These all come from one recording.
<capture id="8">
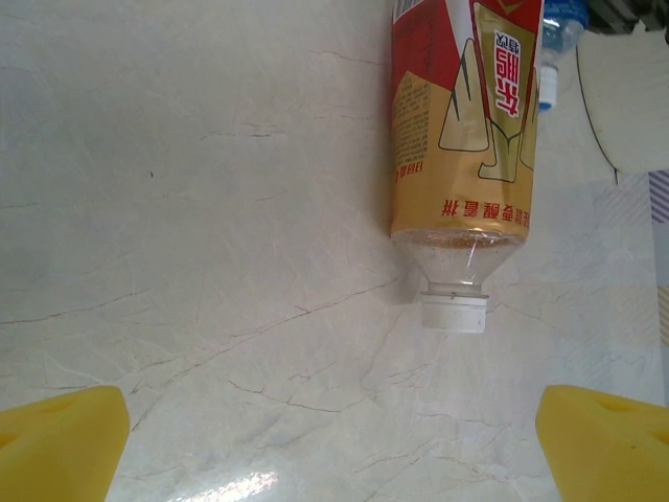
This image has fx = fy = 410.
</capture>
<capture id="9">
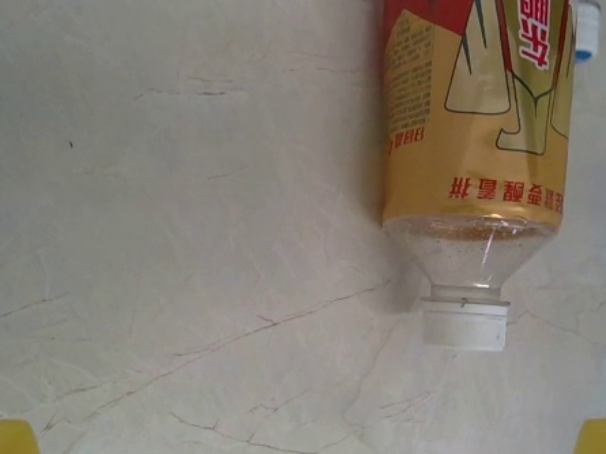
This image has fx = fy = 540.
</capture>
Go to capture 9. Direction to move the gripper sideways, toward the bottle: right.
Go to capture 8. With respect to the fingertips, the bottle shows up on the right side of the frame.
